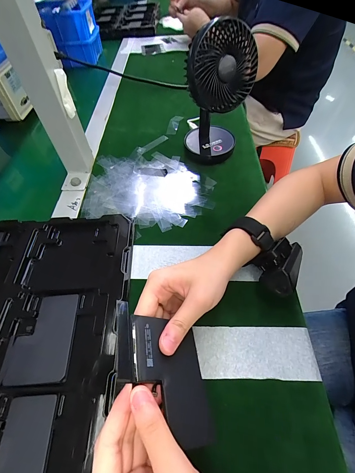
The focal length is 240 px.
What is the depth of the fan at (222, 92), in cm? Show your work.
Opposite edges: (227, 16), (212, 164)
Physical size ≈ 24.0 cm
Apparent size = sqrt((227 - 212)^2 + (164 - 16)^2) = 149 px
Distance = focal length * physical size / apparent size = 240 * 24.0 / 149 = 38.7 cm
